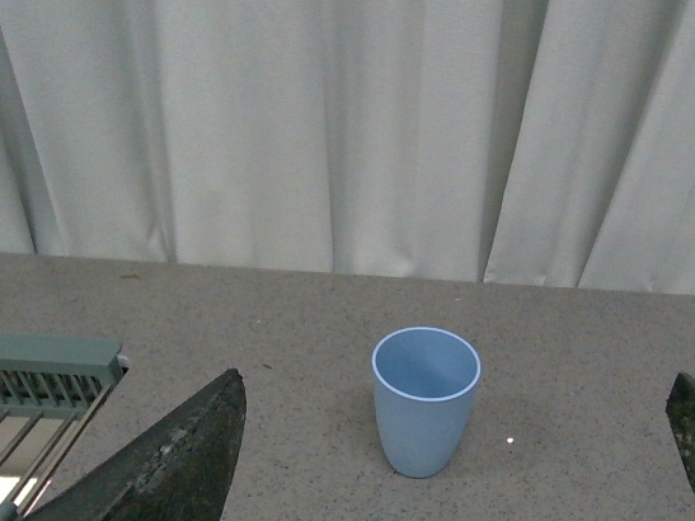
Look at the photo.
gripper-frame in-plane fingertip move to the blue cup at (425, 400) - 0.4 centimetres to the right, 15.8 centimetres down
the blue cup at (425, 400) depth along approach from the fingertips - 17.8 centimetres
